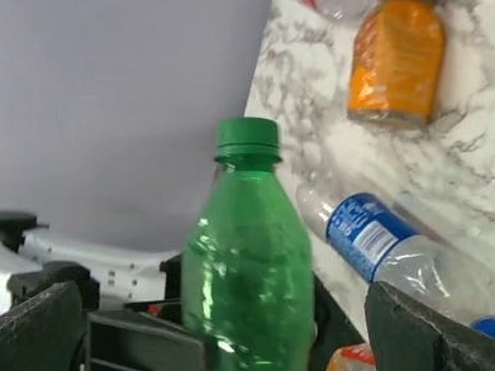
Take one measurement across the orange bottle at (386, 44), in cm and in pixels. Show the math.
True size ≈ 6.6 cm
Endpoints: (356, 39), (442, 55)
Apparent size = sqrt((442 - 356)^2 + (55 - 39)^2) = 87 px
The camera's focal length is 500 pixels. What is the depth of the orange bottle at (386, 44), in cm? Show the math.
Distance from the camera = focal length * true size / apparent size = 500 * 6.6 / 87 = 37.9 cm
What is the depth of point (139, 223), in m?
0.842
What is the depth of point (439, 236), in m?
0.388
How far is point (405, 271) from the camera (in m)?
0.348
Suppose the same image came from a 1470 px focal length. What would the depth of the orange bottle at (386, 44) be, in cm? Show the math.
Distance from the camera = focal length * true size / apparent size = 1470 * 6.6 / 87 = 111.5 cm
